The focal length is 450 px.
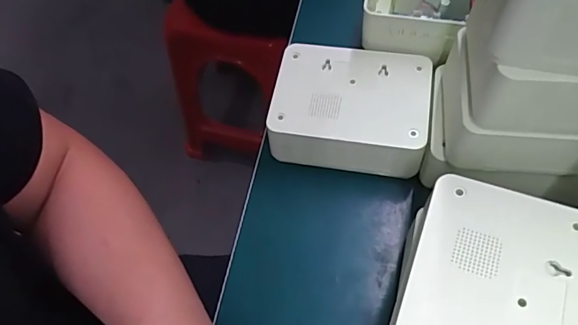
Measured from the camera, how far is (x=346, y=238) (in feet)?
1.333

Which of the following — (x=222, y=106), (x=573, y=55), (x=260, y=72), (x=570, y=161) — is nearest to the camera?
(x=573, y=55)

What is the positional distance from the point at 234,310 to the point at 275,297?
0.115 feet

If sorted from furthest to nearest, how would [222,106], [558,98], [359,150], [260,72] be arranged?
[222,106]
[260,72]
[359,150]
[558,98]

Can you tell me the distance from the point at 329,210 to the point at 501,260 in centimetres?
18.0

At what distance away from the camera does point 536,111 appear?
28.9cm

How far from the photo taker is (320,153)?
41.3 cm

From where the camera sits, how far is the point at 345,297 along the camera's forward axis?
37.9 cm

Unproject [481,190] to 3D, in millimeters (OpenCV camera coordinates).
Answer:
(125, 18, 297)

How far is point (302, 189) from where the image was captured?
0.440 metres

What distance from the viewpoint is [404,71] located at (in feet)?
1.362

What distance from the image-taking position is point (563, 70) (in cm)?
26.1

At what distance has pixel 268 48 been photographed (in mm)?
889

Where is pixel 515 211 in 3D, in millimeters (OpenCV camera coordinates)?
(142, 31, 286)

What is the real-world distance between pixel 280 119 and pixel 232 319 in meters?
0.173

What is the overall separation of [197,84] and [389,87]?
739 mm

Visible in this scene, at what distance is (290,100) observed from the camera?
408mm

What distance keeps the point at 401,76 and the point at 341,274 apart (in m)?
0.186

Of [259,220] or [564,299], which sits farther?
[259,220]

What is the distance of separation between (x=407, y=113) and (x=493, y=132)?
88 mm

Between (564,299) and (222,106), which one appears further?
(222,106)

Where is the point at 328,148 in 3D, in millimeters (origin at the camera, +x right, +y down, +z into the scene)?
(34, -13, 398)
